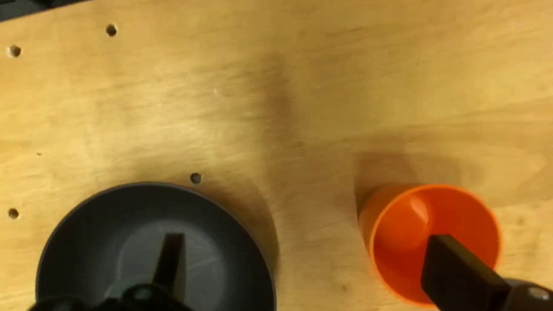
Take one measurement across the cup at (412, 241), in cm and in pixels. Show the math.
Physical span: about 8.5 cm
Edges: (374, 264), (482, 202)
Apparent span = sqrt((482 - 374)^2 + (264 - 202)^2) = 125 px
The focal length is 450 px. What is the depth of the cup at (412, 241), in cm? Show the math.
Depth = focal length * physical span / apparent span = 450 * 8.5 / 125 = 30.6 cm
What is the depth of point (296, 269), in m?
0.370
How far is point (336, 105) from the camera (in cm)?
34.7
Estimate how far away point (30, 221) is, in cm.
38.5
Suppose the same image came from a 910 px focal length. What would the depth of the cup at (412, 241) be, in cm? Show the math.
Depth = focal length * physical span / apparent span = 910 * 8.5 / 125 = 61.9 cm
